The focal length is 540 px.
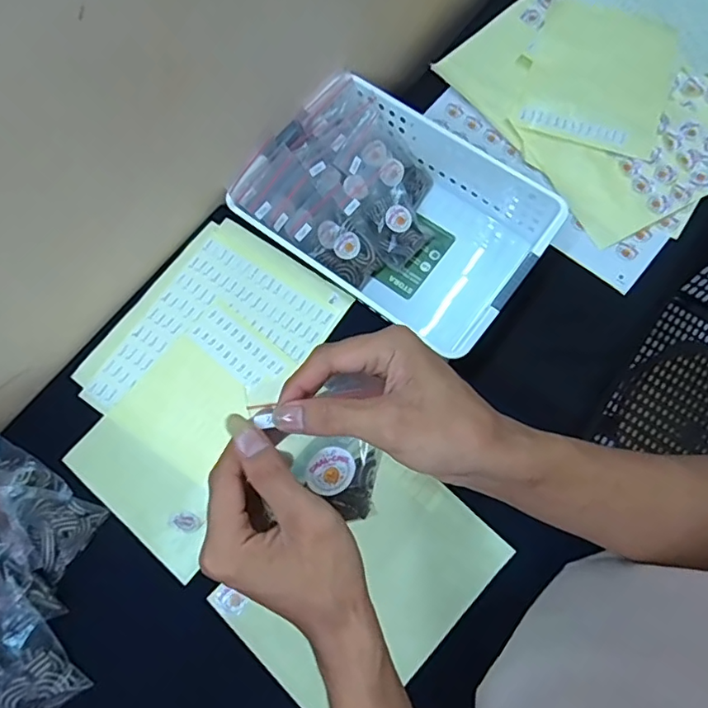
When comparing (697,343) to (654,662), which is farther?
(697,343)

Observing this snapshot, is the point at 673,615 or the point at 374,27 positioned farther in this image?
the point at 374,27

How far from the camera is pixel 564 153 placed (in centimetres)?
65.2

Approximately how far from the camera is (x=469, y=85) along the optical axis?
699 millimetres

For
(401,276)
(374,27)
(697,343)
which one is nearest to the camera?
(401,276)

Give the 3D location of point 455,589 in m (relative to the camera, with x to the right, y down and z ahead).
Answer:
(0.087, 0.202, 0.467)

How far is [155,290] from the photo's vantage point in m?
0.556

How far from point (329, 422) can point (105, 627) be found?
17.05 inches

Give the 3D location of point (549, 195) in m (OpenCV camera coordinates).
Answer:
(0.201, -0.163, 0.559)

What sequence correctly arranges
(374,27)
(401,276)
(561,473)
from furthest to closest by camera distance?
(374,27), (401,276), (561,473)

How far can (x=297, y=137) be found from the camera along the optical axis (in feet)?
1.954

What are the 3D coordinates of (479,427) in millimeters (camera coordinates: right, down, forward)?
(63, 37, 274)

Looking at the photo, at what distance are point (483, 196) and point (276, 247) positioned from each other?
0.250m

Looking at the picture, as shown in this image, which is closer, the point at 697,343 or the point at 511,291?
the point at 511,291

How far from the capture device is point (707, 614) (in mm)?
251

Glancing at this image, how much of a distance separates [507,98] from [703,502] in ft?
1.841

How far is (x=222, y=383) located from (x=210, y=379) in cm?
1.3

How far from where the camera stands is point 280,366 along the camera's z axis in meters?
0.518

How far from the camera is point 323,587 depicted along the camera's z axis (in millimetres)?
273

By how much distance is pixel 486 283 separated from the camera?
61.9 cm

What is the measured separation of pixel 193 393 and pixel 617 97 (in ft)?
2.021

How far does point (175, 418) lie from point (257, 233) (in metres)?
0.204

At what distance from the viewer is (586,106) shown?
26.40 inches
